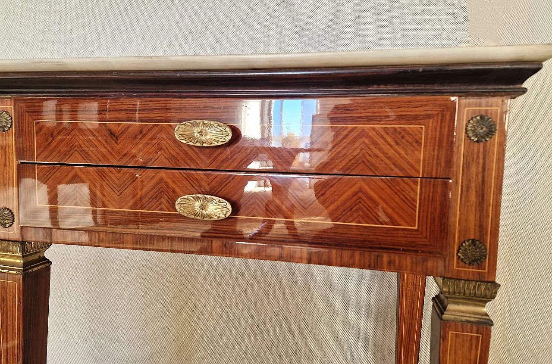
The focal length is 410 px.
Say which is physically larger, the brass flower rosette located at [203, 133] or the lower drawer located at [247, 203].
The lower drawer, by longest dimension.
